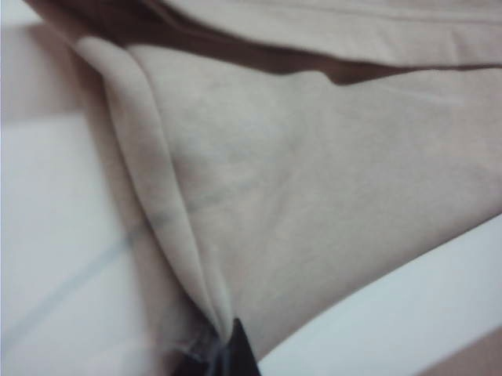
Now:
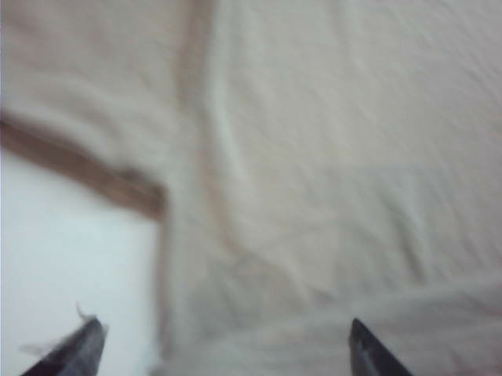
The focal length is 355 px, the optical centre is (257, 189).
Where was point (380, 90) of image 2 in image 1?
out of view
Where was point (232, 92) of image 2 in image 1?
out of view
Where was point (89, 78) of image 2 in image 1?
out of view
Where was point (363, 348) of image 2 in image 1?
on the gripper
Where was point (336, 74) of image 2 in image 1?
out of view
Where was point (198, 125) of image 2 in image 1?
out of view
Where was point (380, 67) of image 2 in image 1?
out of view
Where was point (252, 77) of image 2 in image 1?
out of view
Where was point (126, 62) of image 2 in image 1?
out of view
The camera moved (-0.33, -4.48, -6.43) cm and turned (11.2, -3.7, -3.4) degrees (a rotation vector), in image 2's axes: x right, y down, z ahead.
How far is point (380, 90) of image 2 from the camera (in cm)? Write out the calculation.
In image 1: out of view, so can't triangulate
Depth by eye ~ 24.0 cm
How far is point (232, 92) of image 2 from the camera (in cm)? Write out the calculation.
In image 1: out of view, so can't triangulate
Depth by eye ~ 21.1 cm
